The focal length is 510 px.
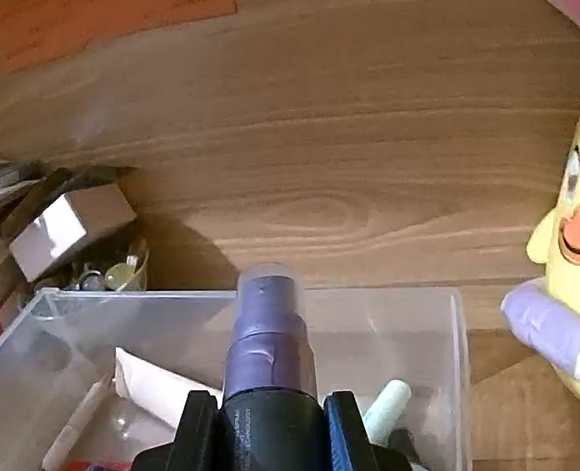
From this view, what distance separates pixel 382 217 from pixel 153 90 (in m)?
0.184

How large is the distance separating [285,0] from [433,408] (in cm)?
25.8

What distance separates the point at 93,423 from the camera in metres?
0.294

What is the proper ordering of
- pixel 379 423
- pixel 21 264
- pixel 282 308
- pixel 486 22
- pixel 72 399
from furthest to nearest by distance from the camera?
pixel 21 264 > pixel 72 399 > pixel 486 22 > pixel 379 423 > pixel 282 308

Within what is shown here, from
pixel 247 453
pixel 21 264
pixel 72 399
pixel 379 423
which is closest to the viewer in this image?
pixel 247 453

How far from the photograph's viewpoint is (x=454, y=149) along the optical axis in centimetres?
32.2

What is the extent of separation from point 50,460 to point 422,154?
0.301 metres

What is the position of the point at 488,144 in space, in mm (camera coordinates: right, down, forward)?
(129, -61, 315)

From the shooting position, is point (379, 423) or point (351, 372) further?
point (351, 372)

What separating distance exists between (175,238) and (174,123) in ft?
0.312

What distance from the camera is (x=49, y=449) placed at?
264mm

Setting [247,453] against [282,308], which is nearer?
[247,453]

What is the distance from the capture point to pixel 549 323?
20.9cm

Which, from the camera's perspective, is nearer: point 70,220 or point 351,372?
point 351,372

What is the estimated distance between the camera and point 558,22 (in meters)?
0.264

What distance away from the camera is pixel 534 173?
1.035ft

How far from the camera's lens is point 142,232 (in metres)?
0.406

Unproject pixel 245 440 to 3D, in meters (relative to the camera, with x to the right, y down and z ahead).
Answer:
(-0.009, 0.043, 0.101)

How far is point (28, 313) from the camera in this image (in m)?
0.290

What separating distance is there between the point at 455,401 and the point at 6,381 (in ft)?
0.806

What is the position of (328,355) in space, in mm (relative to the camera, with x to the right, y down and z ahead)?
(22, 66, 281)

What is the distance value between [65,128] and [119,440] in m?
0.241

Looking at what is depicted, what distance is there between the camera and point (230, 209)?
38.1cm
